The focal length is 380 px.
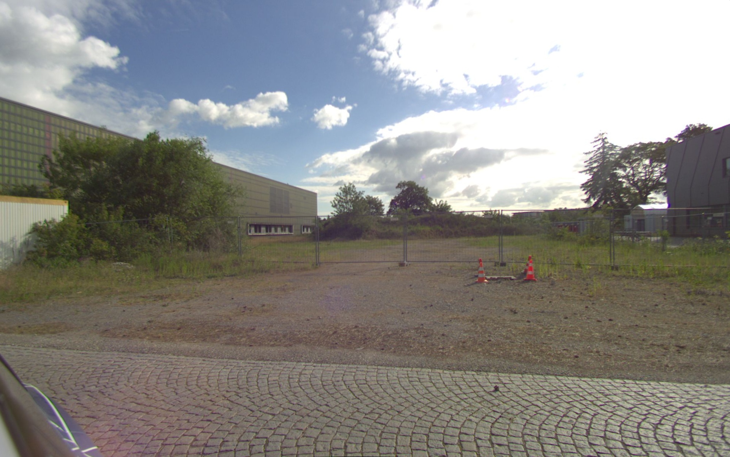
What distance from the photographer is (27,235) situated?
13.3 m

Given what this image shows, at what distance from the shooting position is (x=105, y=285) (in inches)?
408

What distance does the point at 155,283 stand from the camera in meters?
11.4

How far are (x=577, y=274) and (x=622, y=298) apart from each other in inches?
140

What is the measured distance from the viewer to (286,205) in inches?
2829

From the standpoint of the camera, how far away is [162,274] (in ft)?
40.1

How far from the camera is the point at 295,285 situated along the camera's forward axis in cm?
1021

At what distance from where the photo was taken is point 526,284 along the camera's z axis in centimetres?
922

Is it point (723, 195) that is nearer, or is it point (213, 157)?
point (213, 157)

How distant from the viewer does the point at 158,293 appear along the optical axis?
942 centimetres

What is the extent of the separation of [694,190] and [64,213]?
169 feet

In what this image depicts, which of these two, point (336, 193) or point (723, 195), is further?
point (336, 193)

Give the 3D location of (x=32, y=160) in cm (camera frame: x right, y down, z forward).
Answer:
(-2321, -458, 2693)

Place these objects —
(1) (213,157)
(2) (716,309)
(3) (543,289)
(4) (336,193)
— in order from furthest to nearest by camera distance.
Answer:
1. (4) (336,193)
2. (1) (213,157)
3. (3) (543,289)
4. (2) (716,309)

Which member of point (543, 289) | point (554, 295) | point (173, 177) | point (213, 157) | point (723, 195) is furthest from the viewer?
point (723, 195)

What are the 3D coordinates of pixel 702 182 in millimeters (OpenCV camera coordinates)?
(33772, -4291, 37359)

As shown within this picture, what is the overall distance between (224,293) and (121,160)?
45.1 feet

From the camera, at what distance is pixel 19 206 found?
513 inches

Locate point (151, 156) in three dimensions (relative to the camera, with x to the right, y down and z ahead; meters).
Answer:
(-10.49, -3.47, 19.15)

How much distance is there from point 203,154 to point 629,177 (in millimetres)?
87890

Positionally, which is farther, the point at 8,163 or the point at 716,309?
the point at 8,163

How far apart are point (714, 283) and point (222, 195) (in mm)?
21801

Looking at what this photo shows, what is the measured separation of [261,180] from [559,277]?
56710 mm
